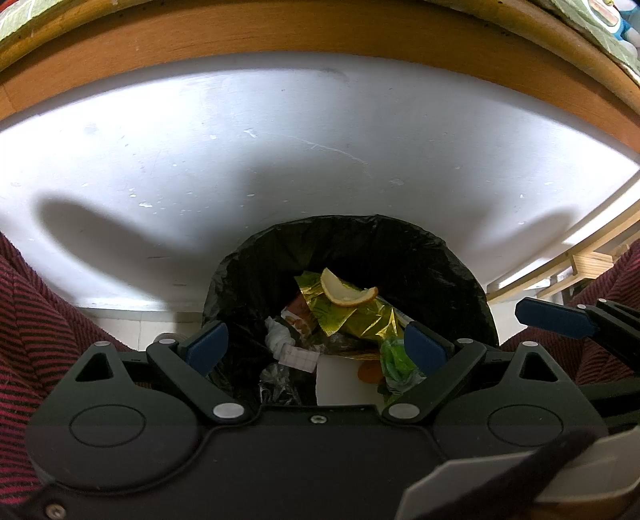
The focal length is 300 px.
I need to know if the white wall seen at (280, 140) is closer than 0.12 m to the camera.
no
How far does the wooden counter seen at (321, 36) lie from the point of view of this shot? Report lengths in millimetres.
roughly 124 mm
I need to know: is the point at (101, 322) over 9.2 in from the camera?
yes
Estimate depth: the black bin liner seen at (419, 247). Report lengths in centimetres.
roughly 32.7 cm
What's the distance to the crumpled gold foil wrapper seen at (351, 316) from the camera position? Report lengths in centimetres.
roughly 33.3 cm
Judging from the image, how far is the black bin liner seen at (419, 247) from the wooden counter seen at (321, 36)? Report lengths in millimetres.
roughly 256 mm
